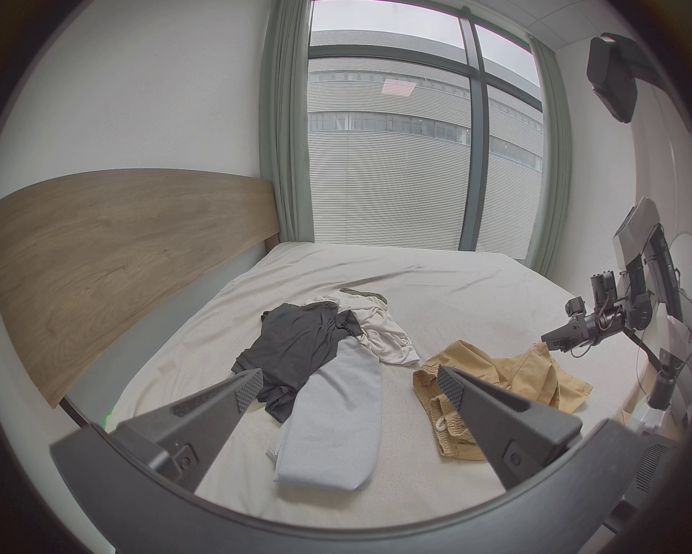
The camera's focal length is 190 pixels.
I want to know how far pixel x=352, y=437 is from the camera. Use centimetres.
Close to 24.5 centimetres.
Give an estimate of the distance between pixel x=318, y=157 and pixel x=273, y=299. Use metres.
They're about 1.221 metres apart.
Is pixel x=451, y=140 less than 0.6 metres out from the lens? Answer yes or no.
No.
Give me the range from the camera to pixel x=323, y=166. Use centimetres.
It's about 133.6 centimetres away.
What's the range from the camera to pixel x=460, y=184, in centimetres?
Around 137.4 centimetres.
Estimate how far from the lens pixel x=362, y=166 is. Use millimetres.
It's roughly 1343 millimetres from the lens.
